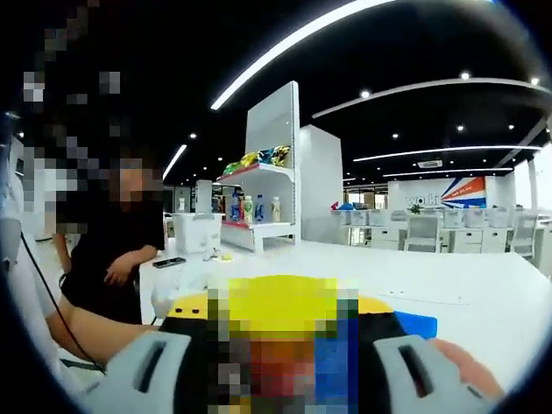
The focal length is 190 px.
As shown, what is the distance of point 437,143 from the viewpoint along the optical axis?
312.0cm

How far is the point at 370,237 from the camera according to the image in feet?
7.658

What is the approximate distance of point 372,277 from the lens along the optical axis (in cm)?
56.8

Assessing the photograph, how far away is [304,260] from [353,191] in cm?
467.2

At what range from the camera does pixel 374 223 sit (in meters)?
2.280

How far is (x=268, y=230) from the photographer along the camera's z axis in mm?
1116

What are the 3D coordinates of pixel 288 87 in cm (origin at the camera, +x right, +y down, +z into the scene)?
(9.3, -98.8, 130.2)

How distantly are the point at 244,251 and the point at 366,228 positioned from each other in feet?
6.065

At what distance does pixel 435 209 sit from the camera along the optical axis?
160.0 centimetres

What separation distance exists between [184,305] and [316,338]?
0.233ft

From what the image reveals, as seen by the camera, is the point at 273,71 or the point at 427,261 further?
the point at 273,71

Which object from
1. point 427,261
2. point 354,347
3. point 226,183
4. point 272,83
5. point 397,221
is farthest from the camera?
point 272,83

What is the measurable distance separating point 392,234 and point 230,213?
75.73 inches

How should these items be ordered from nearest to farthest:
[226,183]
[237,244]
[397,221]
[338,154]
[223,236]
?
[237,244] → [223,236] → [226,183] → [397,221] → [338,154]

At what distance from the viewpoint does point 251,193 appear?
1.548m

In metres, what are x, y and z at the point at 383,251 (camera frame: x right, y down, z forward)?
(0.618, 0.260, 0.919)

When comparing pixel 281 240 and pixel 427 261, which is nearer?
pixel 427 261

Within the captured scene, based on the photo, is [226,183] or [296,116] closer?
[296,116]

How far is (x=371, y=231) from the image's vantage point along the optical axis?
221.1 centimetres

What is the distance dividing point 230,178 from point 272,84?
1838 millimetres

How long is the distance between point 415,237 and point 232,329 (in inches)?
95.51

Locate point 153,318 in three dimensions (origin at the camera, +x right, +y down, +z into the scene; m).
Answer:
(-0.298, 0.265, 0.311)

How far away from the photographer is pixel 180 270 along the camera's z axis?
2.223 ft
